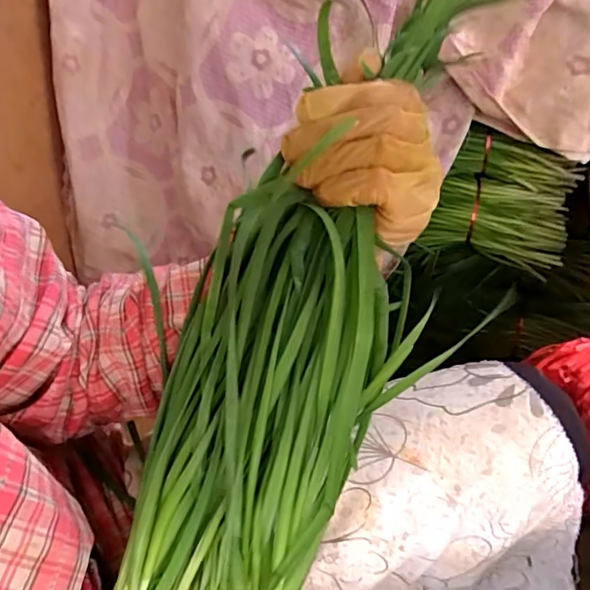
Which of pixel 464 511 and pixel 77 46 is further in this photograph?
pixel 77 46

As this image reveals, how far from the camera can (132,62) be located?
2.224ft

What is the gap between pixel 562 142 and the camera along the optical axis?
1.789ft

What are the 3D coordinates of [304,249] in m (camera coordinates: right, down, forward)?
(0.005, -0.021, 0.248)

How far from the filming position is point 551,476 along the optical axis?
0.302 meters

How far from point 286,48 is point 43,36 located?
0.303 metres

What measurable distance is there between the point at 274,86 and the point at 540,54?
0.288 metres

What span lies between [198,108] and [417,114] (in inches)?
17.00

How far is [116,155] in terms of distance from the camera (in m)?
0.708

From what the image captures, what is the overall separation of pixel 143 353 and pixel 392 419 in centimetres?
16.9

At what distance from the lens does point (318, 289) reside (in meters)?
0.248

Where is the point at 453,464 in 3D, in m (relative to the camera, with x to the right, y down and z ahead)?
(0.102, 0.109, 0.307)

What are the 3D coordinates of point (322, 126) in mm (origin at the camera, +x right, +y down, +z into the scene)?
(14, -81, 253)

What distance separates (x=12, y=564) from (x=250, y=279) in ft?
0.571

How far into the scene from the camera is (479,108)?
553 millimetres

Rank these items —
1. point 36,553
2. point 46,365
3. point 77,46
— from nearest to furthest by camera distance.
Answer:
point 36,553 < point 46,365 < point 77,46

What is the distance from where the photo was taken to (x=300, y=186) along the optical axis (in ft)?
0.872

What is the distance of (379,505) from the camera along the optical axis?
31.3cm

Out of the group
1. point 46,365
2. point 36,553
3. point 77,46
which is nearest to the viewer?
point 36,553

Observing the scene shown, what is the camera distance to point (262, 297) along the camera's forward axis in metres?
0.256

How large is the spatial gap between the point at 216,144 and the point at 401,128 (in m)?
0.425

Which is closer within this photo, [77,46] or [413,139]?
[413,139]
